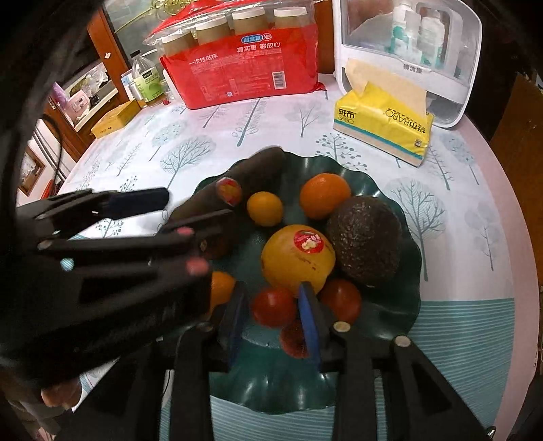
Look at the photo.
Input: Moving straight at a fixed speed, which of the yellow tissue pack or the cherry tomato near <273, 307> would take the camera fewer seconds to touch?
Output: the cherry tomato
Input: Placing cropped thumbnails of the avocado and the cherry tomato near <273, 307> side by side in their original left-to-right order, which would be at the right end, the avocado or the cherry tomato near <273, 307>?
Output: the avocado
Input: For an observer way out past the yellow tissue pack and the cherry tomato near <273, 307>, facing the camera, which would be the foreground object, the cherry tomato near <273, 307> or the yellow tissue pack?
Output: the yellow tissue pack
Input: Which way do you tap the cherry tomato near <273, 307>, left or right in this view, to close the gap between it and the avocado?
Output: right
